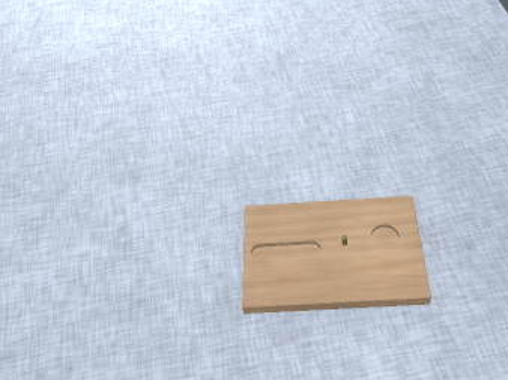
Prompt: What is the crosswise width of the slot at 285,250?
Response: 1.4 cm

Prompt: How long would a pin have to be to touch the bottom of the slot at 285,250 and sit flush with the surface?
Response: 0.4 cm

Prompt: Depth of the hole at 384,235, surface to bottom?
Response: 0.4 cm

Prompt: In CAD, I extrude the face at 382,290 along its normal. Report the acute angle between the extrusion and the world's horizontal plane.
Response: 90°

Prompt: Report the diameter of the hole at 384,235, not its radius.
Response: 2.1 cm

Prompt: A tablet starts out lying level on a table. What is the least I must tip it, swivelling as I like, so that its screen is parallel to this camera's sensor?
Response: 41°

